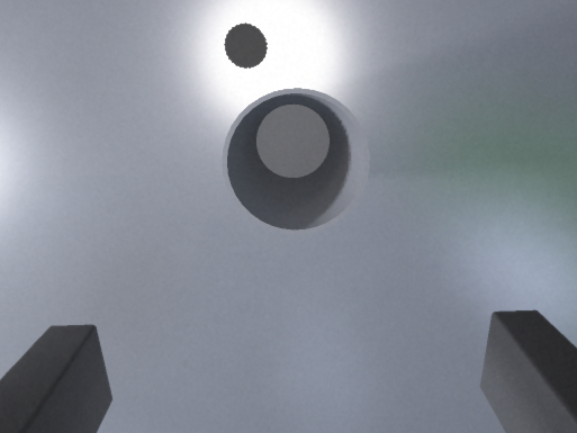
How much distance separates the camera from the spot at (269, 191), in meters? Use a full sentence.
The spot at (269, 191) is at a depth of 0.334 meters.
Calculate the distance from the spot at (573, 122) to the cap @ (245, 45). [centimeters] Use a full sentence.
From the spot at (573, 122) to the cap @ (245, 45) it is 25.9 centimeters.
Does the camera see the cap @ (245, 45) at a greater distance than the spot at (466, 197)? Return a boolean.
false
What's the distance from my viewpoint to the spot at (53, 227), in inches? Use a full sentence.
From where the picture was taken, the spot at (53, 227) is about 15.1 inches away.
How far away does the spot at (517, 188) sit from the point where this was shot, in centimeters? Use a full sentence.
The spot at (517, 188) appears at a camera distance of 37.9 centimeters.
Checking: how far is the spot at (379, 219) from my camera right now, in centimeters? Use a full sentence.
The spot at (379, 219) is at a depth of 38.6 centimeters.
